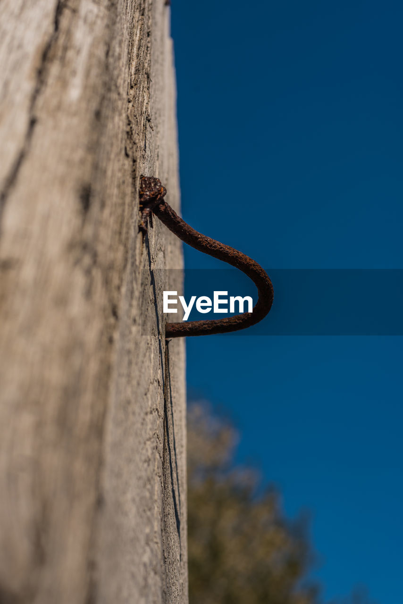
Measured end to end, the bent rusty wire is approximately 0.060 m.
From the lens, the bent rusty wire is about 0.216 m away.
